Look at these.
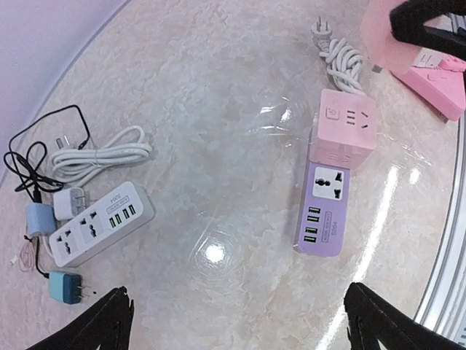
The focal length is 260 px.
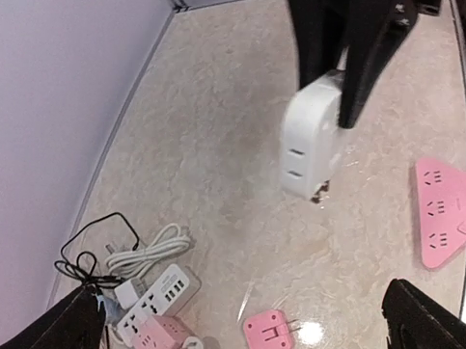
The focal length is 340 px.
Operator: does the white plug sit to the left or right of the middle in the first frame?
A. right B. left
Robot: B. left
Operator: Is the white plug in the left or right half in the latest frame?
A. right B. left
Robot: A. right
